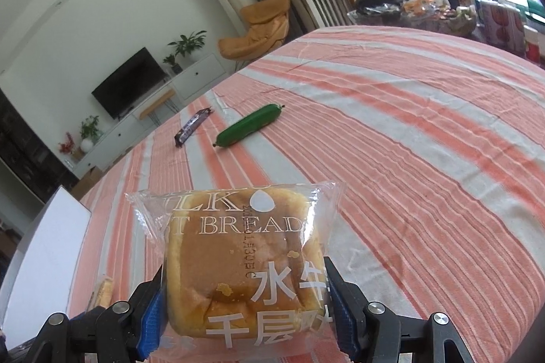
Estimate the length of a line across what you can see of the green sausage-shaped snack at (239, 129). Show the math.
Real size ≈ 10.7 cm
Endpoints: (213, 145), (283, 105)
Size in the image = √((283 - 213)² + (145 - 105)²) = 81 px
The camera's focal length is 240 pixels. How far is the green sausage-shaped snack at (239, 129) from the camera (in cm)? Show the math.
Depth = focal length · real size / size in the image = 240 · 10.7 / 81 = 31.7 cm
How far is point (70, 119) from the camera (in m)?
2.394
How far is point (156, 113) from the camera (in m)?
2.577
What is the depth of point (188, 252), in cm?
9.8
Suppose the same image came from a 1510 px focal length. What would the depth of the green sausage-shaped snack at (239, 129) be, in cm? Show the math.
Depth = focal length · real size / size in the image = 1510 · 10.7 / 81 = 199.5 cm
